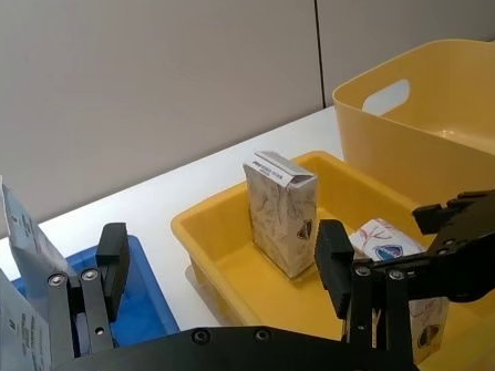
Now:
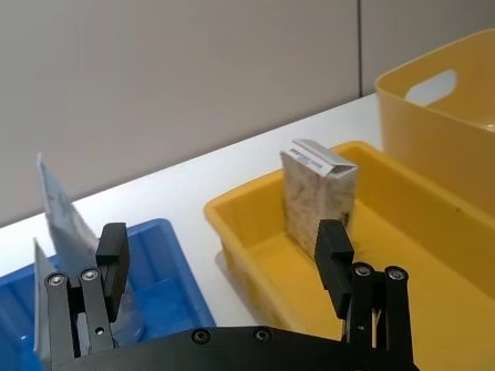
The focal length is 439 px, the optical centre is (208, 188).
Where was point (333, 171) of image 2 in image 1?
[293, 181]
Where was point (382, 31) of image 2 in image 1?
[339, 44]
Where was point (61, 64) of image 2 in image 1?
[23, 85]
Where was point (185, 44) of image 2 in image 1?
[148, 62]
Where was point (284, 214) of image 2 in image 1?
[250, 225]
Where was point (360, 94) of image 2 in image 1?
[324, 105]
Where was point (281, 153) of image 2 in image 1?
[244, 165]
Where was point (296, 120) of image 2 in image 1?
[260, 132]
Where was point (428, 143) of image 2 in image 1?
[383, 151]
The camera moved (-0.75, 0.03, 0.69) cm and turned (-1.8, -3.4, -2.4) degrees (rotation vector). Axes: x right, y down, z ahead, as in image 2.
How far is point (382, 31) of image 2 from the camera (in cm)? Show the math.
Same point in image 1: (339, 44)
Lens distortion: small
Corrected for the turn = (339, 44) rotated by (1.8, 3.4, 2.4) degrees = (376, 32)
Parallax in x = 376 - 382 = -6 px, too small to triangulate
Estimated depth ~ 62.7 cm
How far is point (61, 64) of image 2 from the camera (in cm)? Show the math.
Same point in image 1: (23, 85)
Lens distortion: small
Corrected for the turn = (23, 85) rotated by (1.8, 3.4, 2.4) degrees = (56, 66)
Parallax in x = 56 - 61 = -5 px, too small to triangulate
Estimated depth ~ 50.5 cm
